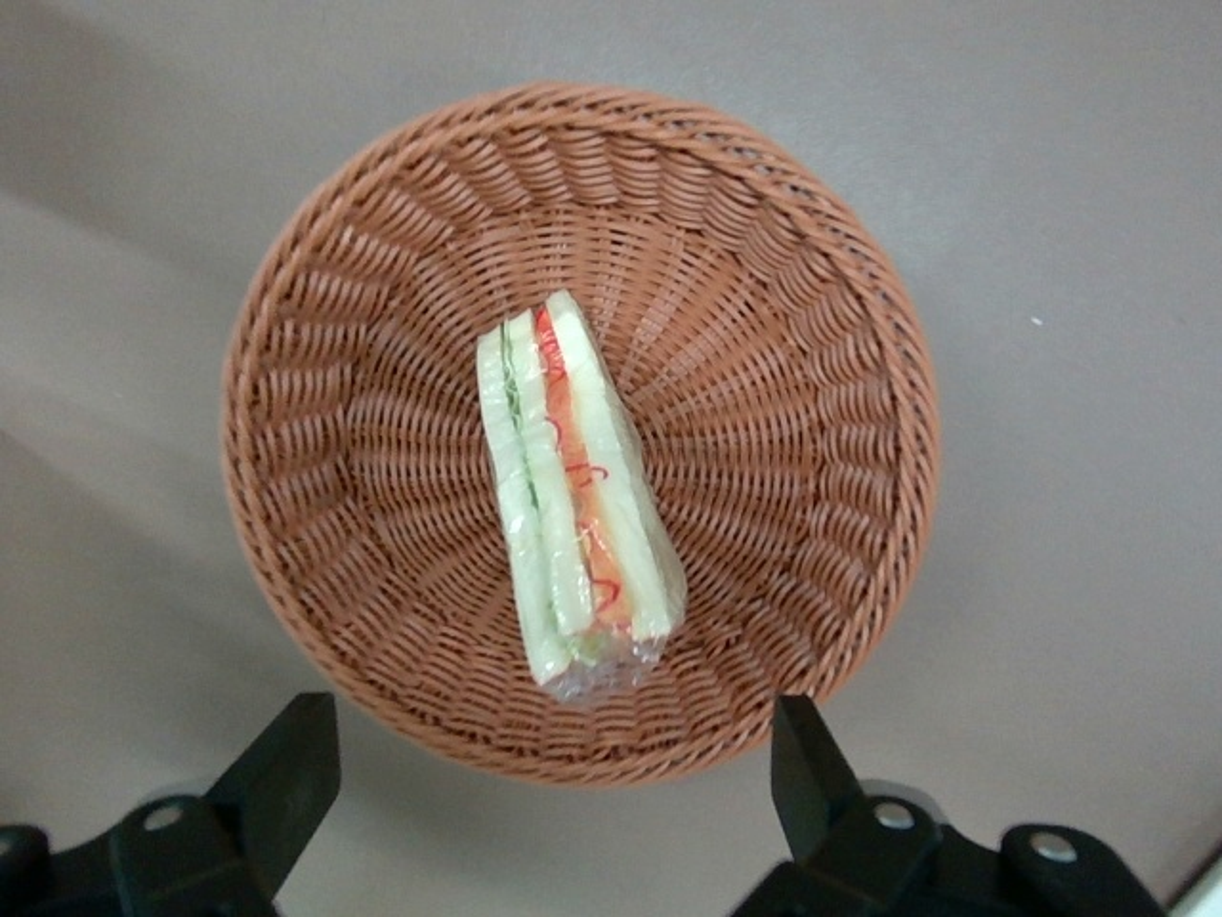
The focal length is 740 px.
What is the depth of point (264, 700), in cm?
40.0
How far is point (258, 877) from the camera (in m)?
0.12
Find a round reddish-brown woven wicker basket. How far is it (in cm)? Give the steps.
Location: (363, 270)
Edges: (222, 434), (936, 434)
Span in pixels = 936 - 222 = 714 px
Real span ≈ 28.8 cm
Distance = focal length × real span / span in pixels = 740 × 28.8 / 714 = 29.8 cm
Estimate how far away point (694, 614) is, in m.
0.36
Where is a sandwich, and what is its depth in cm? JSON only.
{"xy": [575, 501], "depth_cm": 25.8}
